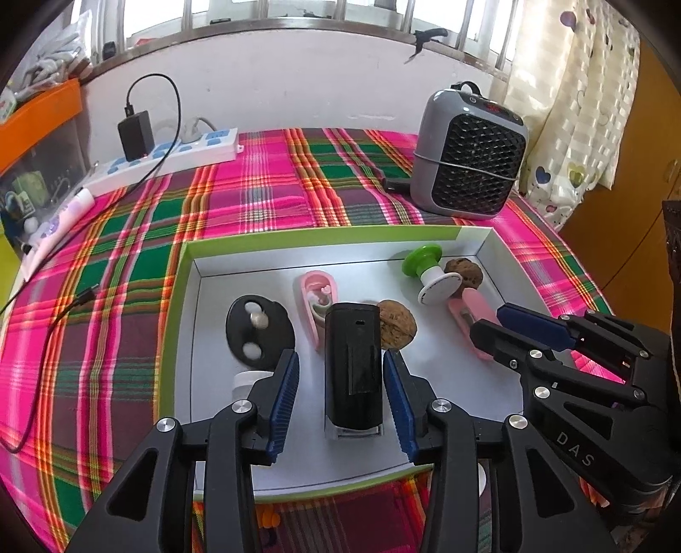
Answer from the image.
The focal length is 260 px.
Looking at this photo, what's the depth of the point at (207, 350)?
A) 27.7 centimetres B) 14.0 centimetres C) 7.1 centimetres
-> B
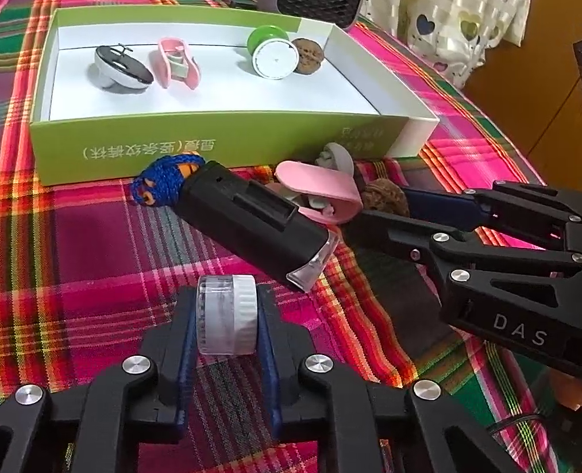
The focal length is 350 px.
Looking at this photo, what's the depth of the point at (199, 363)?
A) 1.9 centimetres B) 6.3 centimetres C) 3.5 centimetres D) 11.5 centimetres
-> D
